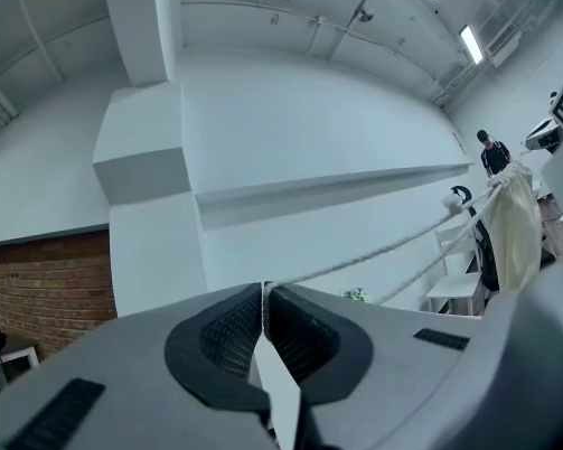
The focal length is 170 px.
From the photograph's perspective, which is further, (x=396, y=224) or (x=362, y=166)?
(x=396, y=224)

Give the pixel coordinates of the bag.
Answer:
(513, 225)

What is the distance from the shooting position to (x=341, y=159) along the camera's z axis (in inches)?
42.35

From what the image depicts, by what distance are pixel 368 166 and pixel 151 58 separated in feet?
4.98

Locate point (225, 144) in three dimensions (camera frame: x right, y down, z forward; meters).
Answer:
(-0.304, -0.439, 0.830)

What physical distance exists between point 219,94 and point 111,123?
72.6 centimetres

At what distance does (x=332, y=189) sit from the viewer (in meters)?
1.18

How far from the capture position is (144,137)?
51.0 centimetres

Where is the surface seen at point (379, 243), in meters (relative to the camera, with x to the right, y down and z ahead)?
(0.733, 0.151, 1.207)

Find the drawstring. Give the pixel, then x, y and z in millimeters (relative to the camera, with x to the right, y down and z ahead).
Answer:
(384,250), at (768, 202, 1202)

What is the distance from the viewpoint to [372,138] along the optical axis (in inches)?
49.94

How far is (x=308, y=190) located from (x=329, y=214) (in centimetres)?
21.0

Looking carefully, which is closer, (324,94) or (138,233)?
(138,233)

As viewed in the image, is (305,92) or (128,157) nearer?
(128,157)

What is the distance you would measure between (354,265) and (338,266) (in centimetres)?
12.9

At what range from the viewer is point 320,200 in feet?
3.67

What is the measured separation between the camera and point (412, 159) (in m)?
1.42

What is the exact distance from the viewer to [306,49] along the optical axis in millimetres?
1309

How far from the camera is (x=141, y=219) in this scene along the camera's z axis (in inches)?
23.15
